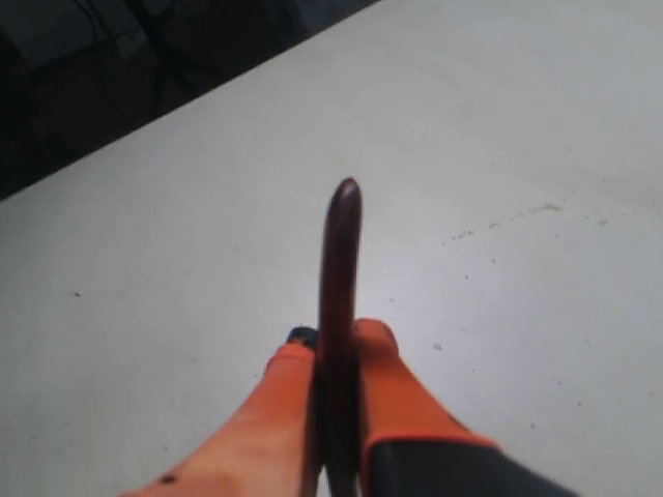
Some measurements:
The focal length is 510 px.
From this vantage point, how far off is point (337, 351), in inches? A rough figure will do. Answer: I'd estimate 4 in.
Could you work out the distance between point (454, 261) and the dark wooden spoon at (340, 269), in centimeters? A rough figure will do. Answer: It's about 25 cm.
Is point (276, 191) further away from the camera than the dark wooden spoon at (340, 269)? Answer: Yes.
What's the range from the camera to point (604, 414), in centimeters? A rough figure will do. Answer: The depth is 24 cm.
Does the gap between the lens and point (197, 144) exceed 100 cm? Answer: No.
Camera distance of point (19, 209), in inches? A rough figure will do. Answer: Its depth is about 21 in.
